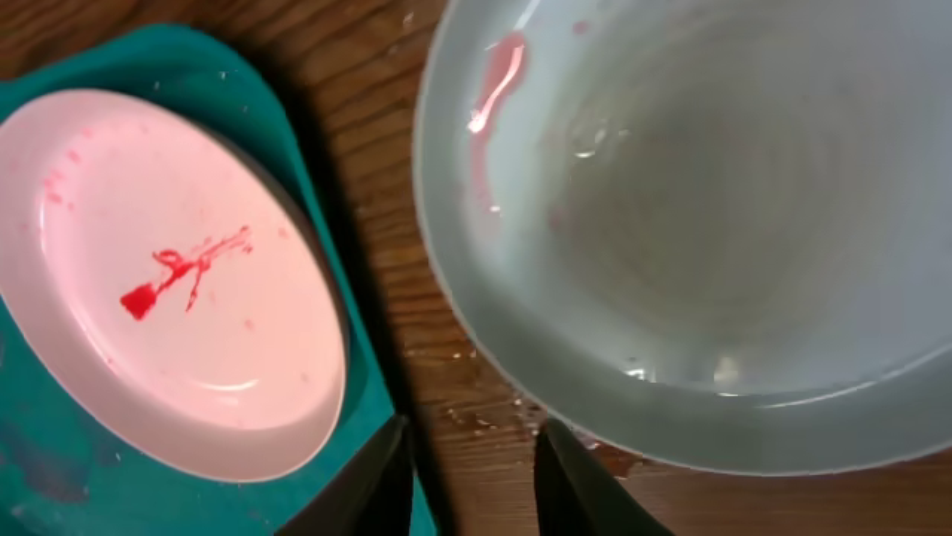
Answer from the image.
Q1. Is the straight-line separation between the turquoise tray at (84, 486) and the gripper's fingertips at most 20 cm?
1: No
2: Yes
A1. 1

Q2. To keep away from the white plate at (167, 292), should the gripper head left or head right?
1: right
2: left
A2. 1

